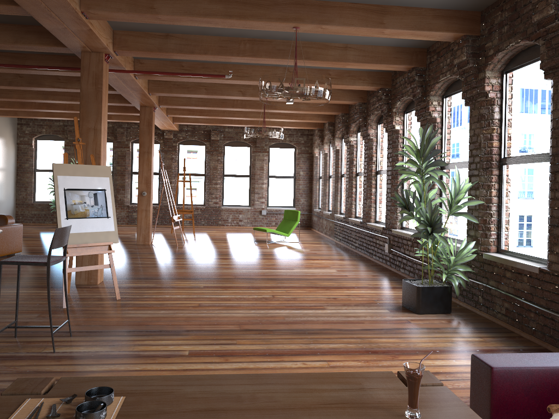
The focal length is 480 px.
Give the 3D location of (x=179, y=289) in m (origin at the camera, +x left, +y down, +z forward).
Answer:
(1.30, 1.33, 6.26)

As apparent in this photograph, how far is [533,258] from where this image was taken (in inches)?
186

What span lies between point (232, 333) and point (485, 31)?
4.18m

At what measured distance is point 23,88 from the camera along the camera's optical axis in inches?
362

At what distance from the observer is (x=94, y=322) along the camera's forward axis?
468 centimetres

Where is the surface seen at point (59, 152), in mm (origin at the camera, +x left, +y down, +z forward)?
(6999, -1103, 15367)

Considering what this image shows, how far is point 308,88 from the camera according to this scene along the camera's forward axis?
4.97 meters

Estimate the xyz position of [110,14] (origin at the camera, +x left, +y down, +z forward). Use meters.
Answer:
(1.77, -1.81, 5.07)

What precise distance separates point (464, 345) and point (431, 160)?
197 cm

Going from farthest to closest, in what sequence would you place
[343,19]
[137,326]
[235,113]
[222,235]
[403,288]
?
[222,235]
[235,113]
[403,288]
[343,19]
[137,326]

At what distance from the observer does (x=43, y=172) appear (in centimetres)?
1529

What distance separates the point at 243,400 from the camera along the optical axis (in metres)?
1.81

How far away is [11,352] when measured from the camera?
3.80 metres

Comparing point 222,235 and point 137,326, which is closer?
point 137,326

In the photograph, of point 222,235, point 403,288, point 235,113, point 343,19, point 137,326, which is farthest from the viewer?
point 222,235

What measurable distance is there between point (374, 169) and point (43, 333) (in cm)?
693

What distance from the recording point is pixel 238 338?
4.30m

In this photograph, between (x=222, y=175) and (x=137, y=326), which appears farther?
(x=222, y=175)

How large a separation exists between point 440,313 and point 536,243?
4.22ft

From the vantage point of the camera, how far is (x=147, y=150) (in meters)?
10.8

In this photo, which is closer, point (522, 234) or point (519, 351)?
point (519, 351)

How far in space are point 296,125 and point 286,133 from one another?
1.87m

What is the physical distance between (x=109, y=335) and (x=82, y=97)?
344 cm
